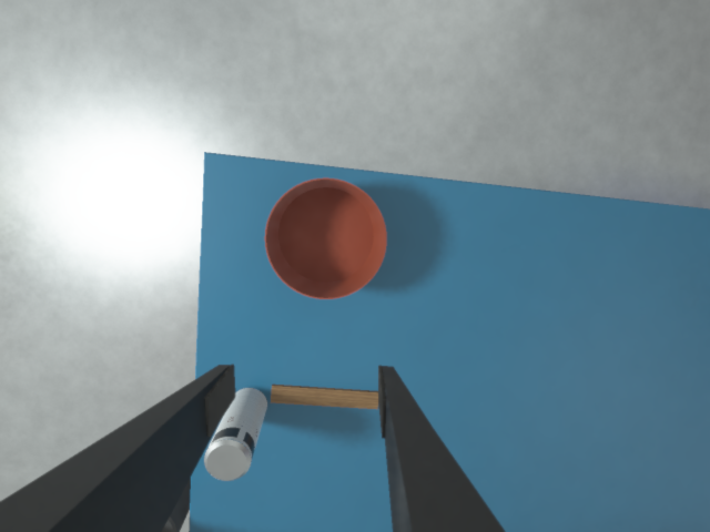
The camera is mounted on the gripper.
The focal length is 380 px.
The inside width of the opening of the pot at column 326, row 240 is 145 millimetres.
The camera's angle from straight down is 10 deg.
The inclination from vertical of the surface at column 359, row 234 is 90 deg.
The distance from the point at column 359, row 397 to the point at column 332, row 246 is 233 millimetres.
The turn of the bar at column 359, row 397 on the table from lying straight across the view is 6 deg.
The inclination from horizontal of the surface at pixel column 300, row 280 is 83 deg.
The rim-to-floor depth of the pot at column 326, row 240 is 66 millimetres.
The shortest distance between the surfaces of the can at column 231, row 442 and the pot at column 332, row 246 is 175 millimetres.
